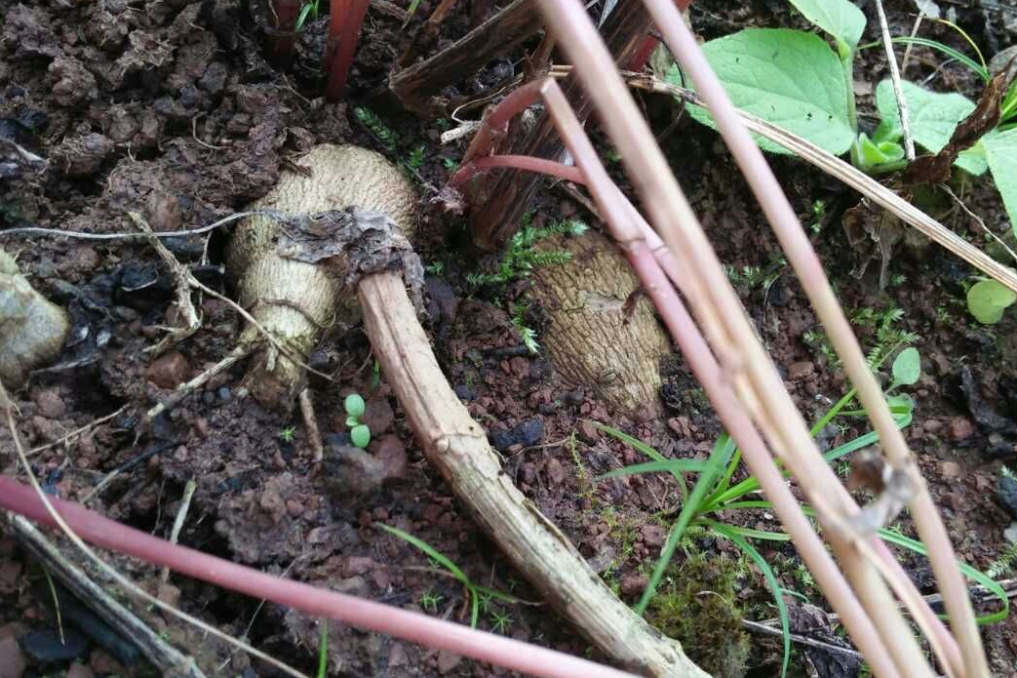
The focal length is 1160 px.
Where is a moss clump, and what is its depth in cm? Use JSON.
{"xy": [706, 615], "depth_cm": 36.2}
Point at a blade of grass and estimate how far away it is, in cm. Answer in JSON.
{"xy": [908, 545], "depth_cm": 36.5}
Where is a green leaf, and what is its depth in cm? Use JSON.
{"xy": [783, 84], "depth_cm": 44.8}
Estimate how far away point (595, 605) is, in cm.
32.9
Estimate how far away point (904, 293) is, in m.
0.470
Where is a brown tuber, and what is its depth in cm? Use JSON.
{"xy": [297, 280], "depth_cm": 36.0}
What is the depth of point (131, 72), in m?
0.377
